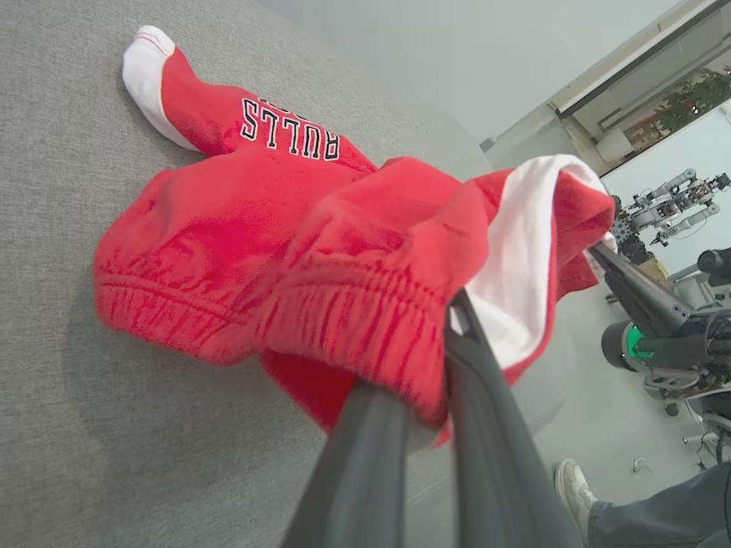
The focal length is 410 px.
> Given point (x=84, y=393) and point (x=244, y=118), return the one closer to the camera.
Point (x=84, y=393).
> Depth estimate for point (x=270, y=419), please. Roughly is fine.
22 centimeters.
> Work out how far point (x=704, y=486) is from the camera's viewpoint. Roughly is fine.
67 centimeters.
